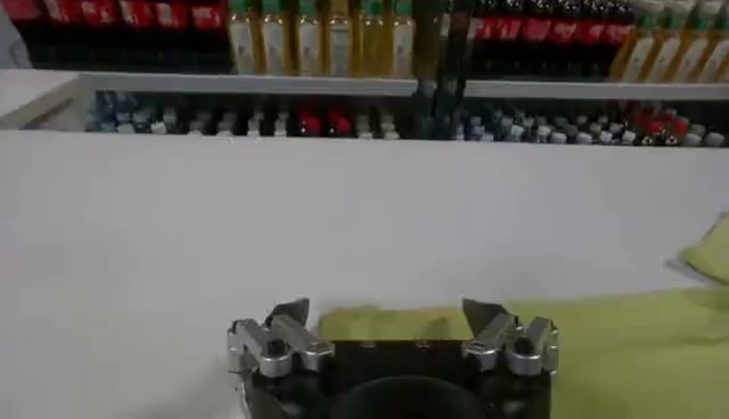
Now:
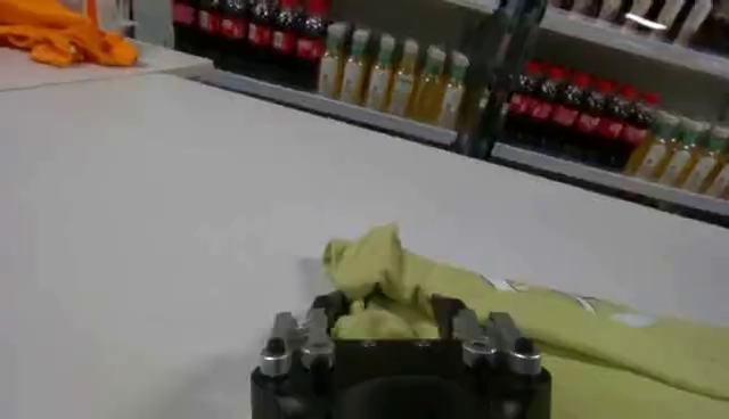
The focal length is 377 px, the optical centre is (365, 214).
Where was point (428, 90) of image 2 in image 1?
[372, 35]
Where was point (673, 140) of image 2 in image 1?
[659, 29]
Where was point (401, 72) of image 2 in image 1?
[334, 20]
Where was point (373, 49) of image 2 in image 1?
[290, 0]
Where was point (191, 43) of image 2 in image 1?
[52, 43]
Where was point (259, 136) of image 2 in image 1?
[154, 228]
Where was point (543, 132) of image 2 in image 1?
[515, 55]
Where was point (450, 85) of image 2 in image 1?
[397, 24]
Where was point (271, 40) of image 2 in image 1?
[156, 16]
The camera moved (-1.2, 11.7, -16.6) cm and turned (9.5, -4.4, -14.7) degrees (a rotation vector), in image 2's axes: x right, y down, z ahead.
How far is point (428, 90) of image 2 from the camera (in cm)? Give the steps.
In image 1: (372, 35)
Lens distortion: small
Without the rotation = (372, 35) rotated by (-9.5, 4.4, 14.7) degrees = (435, 116)
Disparity in y = 116 - 90 = 26 px
Pixels from centre = 116 - 214 = -98 px
Depth = (focal length · move down - pixels from centre · move ahead) / disparity = (377 · 11.7 - (-98) · (-16.6)) / 26 = (4410.9 - 1626.8) / 26 = 2784.1 / 26 = 107.1 cm
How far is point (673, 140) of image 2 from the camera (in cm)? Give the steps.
In image 1: (659, 29)
Lens distortion: small
Without the rotation = (659, 29) rotated by (-9.5, 4.4, 14.7) degrees = (723, 174)
Disparity in x = 723 - 673 = 50 px
Pixels from centre = 723 - 365 = 358 px
Depth = (focal length · move right - pixels from centre · move ahead) / disparity = (377 · (-1.2) - 358 · (-16.6)) / 50 = (-452.4 - (-5942.8)) / 50 = 5490.4 / 50 = 109.8 cm
